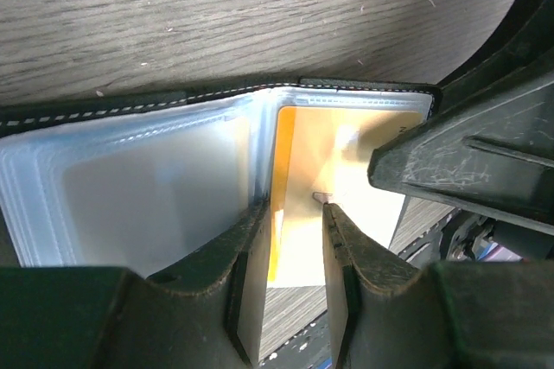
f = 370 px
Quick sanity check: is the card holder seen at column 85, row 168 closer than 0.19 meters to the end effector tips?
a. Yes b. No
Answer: a
